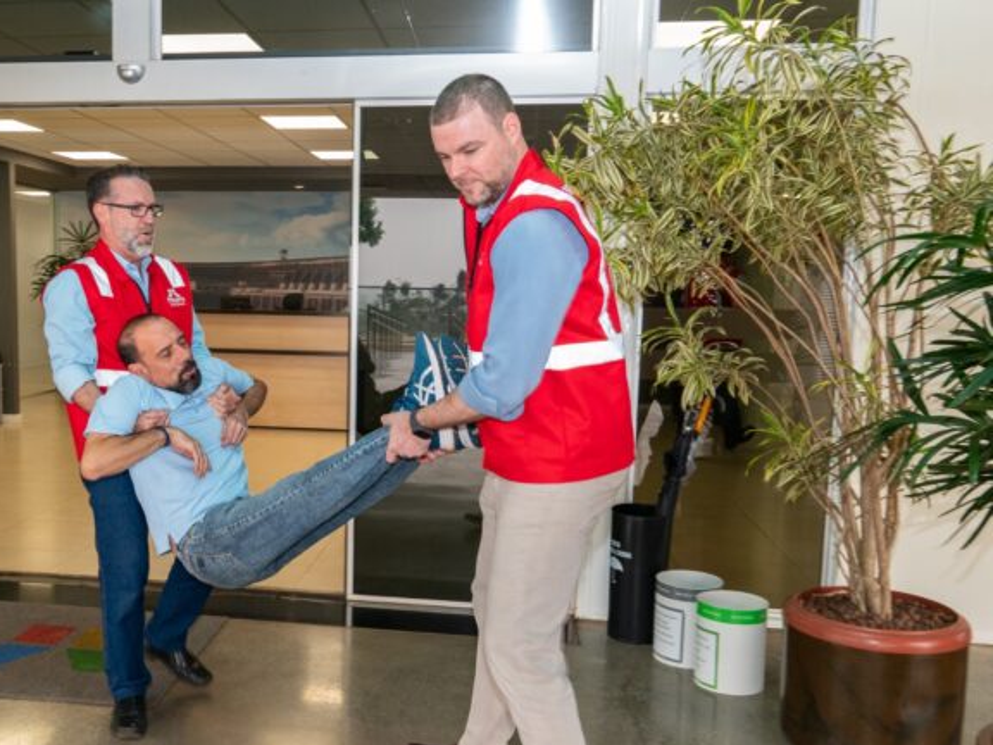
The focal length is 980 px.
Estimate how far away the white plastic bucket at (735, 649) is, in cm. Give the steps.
Edges: (730, 589), (730, 696)
Physical span ≈ 36.7 cm
Apparent span = 696 − 589 = 107 px
Depth = focal length × physical span / apparent span = 980 × 36.7 / 107 = 336.1 cm
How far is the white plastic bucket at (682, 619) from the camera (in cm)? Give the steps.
Edges: (695, 570), (660, 663)
Physical span ≈ 36.5 cm
Apparent span = √((695 − 660)² + (663 − 570)²) = 99 px
Depth = focal length × physical span / apparent span = 980 × 36.5 / 99 = 361.3 cm
